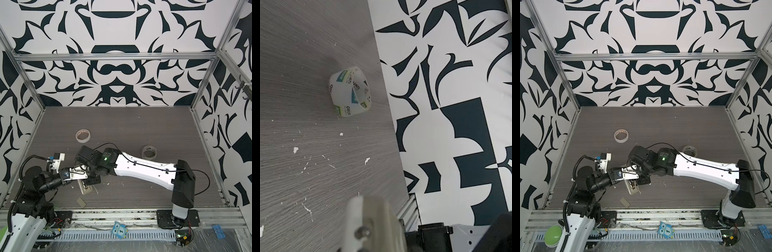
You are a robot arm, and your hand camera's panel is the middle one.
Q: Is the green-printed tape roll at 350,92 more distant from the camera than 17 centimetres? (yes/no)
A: yes
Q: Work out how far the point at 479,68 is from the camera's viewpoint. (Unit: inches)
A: Close to 31.4 inches.
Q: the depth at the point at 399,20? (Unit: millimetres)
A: 878 millimetres.
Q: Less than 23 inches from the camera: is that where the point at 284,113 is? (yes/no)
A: yes
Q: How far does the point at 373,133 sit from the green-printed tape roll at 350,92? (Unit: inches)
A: Straight line: 8.0 inches.
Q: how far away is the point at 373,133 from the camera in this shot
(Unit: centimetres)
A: I'd estimate 61.7 centimetres.
